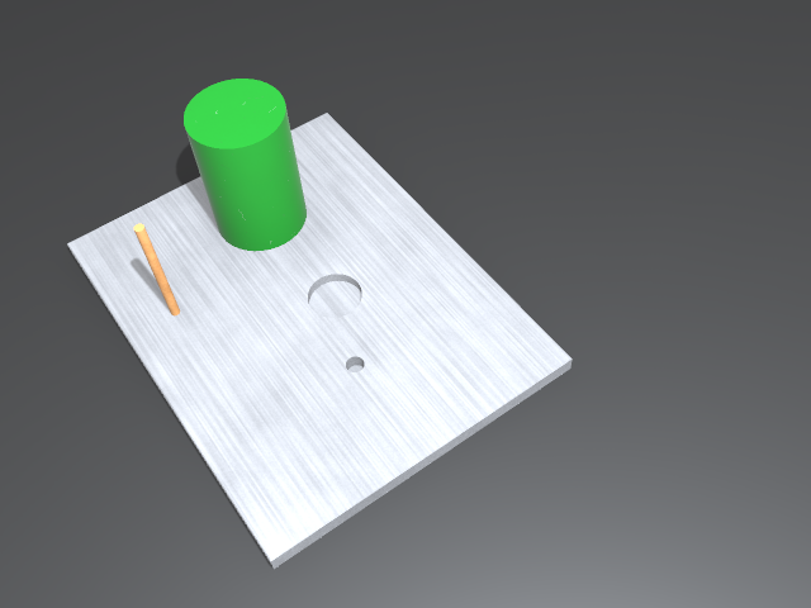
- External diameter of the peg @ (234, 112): 4 centimetres
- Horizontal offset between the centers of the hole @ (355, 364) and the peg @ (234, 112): 10 centimetres
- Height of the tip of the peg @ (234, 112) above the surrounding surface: 7 centimetres
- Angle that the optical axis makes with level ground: 54 degrees
